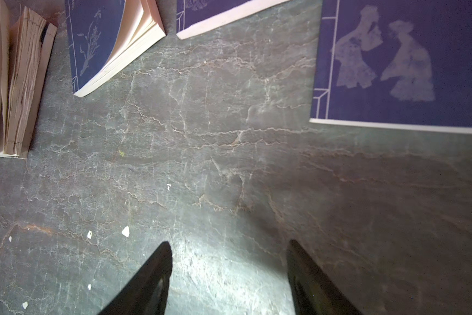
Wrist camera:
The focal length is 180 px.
To get the blue book near <404, 58> over to the cover near <94, 6>, would it have to move closer to the camera or farther from the camera?

farther

If the robot picked up the cover near <94, 6>, would it need to carry it left or right to reach the blue book near <404, 58>?

right

Which vertical direction in the frame gets the cover near <94, 6> over to the blue book near <404, 58>?

down

